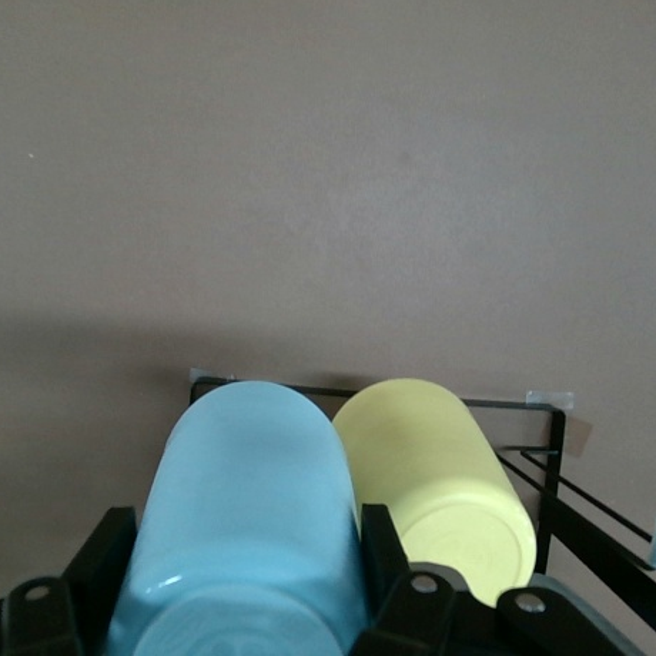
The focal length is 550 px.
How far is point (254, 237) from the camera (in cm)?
33.1
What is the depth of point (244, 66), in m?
0.32
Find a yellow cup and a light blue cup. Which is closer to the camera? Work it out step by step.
Yellow cup: at (419, 455), depth ≈ 20.2 cm
Light blue cup: at (246, 569), depth ≈ 11.0 cm
Comparison: 11.0 < 20.2
Closer to the camera: light blue cup
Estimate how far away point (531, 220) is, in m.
0.34
